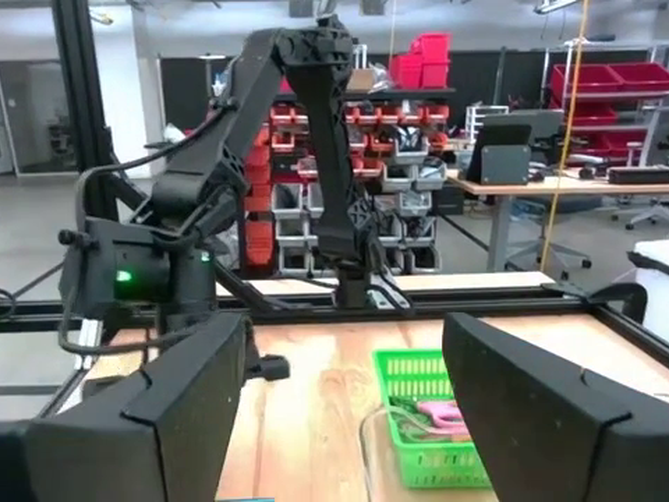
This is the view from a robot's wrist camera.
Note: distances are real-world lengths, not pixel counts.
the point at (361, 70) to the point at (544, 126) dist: 1.06 m
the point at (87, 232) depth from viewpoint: 0.33 m
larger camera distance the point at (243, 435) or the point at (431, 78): the point at (431, 78)
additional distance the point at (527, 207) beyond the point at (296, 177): 1.12 m
